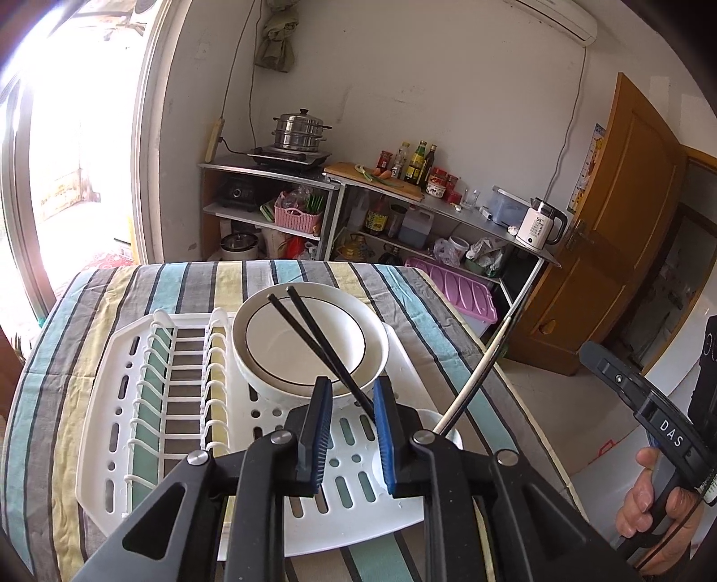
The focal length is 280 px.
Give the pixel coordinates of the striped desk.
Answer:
[75,358]

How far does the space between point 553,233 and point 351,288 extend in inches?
45.08

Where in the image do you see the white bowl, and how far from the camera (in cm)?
[268,371], 22.1 cm

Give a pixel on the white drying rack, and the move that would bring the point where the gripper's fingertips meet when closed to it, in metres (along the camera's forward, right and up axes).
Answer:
(148,430), offset (0.064, -0.201, -0.079)

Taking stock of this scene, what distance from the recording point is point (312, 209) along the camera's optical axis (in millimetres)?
1206

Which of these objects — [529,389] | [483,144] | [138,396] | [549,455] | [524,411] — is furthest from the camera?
[529,389]

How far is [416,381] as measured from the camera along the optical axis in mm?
331

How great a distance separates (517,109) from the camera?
3.341 ft

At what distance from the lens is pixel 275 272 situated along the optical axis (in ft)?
1.48

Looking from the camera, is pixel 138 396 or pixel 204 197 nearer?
pixel 138 396

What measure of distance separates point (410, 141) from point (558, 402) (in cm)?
186.1

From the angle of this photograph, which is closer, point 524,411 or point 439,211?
point 524,411

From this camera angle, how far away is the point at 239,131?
1.21 m

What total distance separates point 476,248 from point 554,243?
45.9 cm

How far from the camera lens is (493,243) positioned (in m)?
1.30

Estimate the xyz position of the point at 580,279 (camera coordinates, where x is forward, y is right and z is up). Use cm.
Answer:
(116.5, 127.4, 19.2)

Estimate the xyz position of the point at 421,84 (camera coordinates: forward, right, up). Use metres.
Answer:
(1.081, 0.358, 1.250)

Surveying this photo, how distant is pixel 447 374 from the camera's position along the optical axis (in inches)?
14.76

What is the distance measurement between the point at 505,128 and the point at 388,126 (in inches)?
26.40

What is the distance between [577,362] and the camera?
1513 mm
